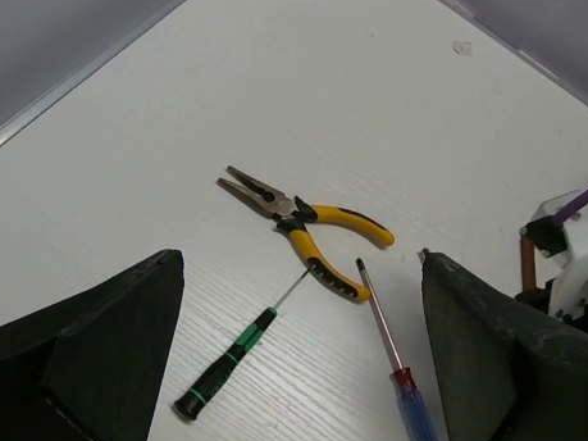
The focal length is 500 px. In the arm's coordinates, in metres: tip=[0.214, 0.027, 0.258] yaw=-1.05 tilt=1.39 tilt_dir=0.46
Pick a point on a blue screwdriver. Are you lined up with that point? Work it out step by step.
Blue screwdriver: at (405, 386)
Going straight down, the gripper lands at: (193, 384)
Gap right in the picture ≈ 0.163 m
Gap up in the picture ≈ 0.008 m
Picture right, in the arm's axes = (cos(yaw), sin(yaw)) = (cos(-1.05), sin(-1.05)) = (0.498, -0.867)
Picture up, in the arm's axes = (-sin(yaw), cos(yaw)) = (0.867, 0.498)
Move = gap right · picture right + gap up · picture up = 0.163 · (0.498, -0.867) + 0.008 · (0.867, 0.498) = (0.088, -0.137) m
Target = tip + move = (0.214, 0.027) + (0.088, -0.137) = (0.302, -0.110) m
Length of the move = √(0.088² + (-0.137)²) = 0.163 m
Lined up (within 0.02 m)? 0.163 ≥ 0.02, so no
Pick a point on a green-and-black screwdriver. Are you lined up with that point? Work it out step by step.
Green-and-black screwdriver: at (227, 362)
Going straight down, the gripper lands at: (193, 384)
Gap right in the picture ≈ 0.022 m
Gap up in the picture ≈ 0.016 m
Picture right, in the arm's axes = (cos(yaw), sin(yaw)) = (cos(-1.05), sin(-1.05)) = (0.498, -0.867)
Picture up, in the arm's axes = (-sin(yaw), cos(yaw)) = (0.867, 0.498)
Move = gap right · picture right + gap up · picture up = 0.022 · (0.498, -0.867) + 0.016 · (0.867, 0.498) = (0.025, -0.011) m
Target = tip + move = (0.214, 0.027) + (0.025, -0.011) = (0.239, 0.016) m
Length of the move = √(0.025² + (-0.011)²) = 0.027 m
Lined up (within 0.02 m)? 0.027 ≥ 0.02, so no
